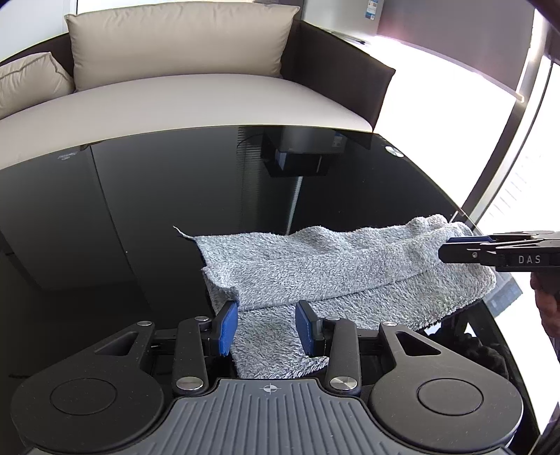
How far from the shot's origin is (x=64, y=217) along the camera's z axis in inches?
8.84

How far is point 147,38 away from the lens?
67.1cm

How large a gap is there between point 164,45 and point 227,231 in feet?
3.116

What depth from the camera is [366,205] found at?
0.990ft

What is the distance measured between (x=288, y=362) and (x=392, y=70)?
30.70 inches

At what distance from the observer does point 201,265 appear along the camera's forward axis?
0.211 meters

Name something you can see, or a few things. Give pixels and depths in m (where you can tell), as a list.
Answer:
- grey terry towel (315,270): 0.196 m
- black glass table (140,210)

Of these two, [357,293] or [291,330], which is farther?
[357,293]

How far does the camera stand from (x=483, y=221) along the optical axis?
98.2 cm

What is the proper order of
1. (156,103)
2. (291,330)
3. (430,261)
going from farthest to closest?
(156,103), (430,261), (291,330)

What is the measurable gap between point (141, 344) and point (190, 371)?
26 mm

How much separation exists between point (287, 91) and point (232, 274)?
77.1 centimetres

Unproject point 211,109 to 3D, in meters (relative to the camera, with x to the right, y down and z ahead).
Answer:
(-0.135, -0.313, 0.537)

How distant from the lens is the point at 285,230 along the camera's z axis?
0.252 metres

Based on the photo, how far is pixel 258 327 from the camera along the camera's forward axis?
6.46 inches

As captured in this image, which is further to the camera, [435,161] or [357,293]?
[435,161]

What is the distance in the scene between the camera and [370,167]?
1.220ft

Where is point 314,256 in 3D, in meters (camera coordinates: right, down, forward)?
(0.035, 0.008, 0.208)
